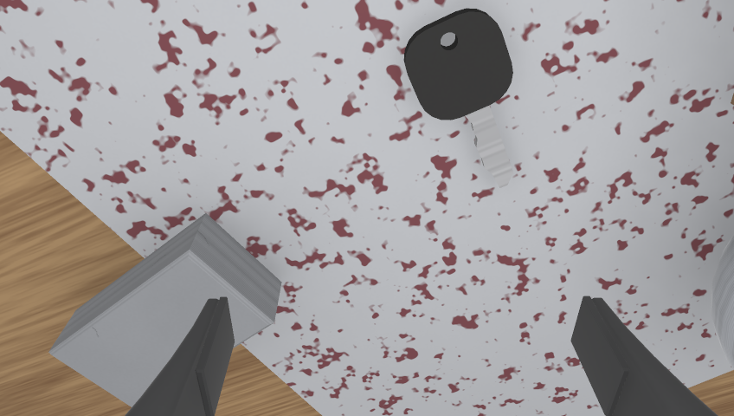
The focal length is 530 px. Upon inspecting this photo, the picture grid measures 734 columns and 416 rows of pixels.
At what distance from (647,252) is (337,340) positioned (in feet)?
0.323

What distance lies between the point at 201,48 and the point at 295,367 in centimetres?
10.7

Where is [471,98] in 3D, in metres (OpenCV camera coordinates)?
(0.025, -0.026, 0.128)

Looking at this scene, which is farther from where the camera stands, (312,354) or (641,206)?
(312,354)

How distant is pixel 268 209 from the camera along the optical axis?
0.147m

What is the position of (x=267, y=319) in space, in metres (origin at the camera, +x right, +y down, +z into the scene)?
(-0.027, 0.030, 0.143)

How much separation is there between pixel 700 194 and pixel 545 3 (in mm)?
72

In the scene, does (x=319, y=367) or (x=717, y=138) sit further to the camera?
(x=319, y=367)

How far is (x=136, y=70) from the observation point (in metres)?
0.127

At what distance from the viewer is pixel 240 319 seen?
0.465ft

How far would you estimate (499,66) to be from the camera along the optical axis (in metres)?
0.124

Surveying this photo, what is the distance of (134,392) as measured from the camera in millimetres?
156

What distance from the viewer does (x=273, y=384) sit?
0.607ft

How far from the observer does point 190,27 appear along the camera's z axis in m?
0.122

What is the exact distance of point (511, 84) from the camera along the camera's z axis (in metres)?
0.130

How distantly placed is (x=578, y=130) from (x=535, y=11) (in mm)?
33

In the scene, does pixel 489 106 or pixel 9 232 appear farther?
pixel 9 232
